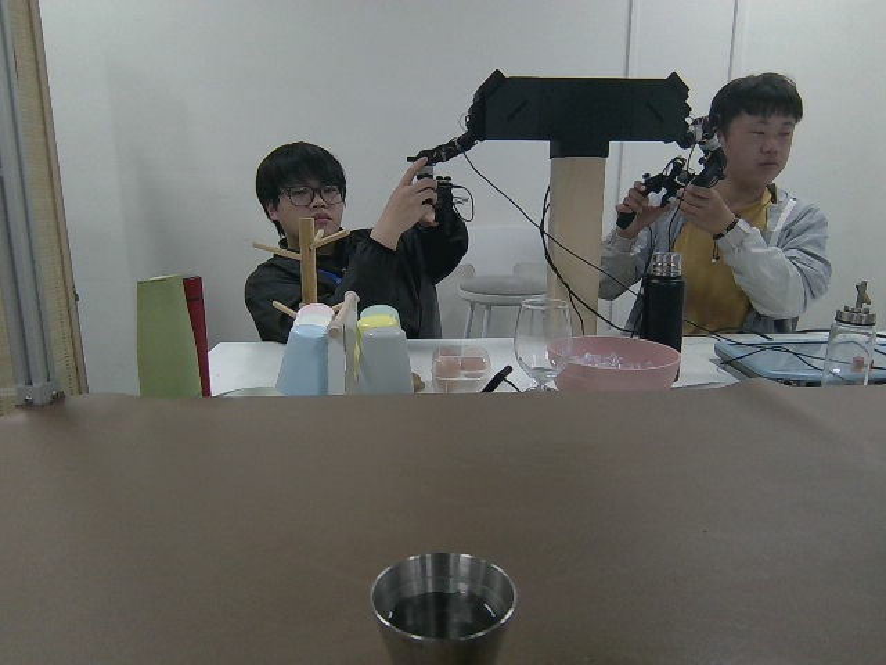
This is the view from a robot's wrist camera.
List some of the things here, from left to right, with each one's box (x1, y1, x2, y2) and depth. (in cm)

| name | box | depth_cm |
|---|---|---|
| blue cup | [277, 323, 328, 396] | 80.7 |
| silver metal cup | [370, 553, 516, 665] | 23.0 |
| white stool | [458, 263, 547, 338] | 229.3 |
| clear wine glass | [514, 296, 572, 391] | 81.3 |
| pink bowl | [555, 335, 680, 391] | 99.6 |
| black bottle | [640, 252, 685, 351] | 109.9 |
| glass dispenser bottle | [821, 281, 876, 387] | 93.9 |

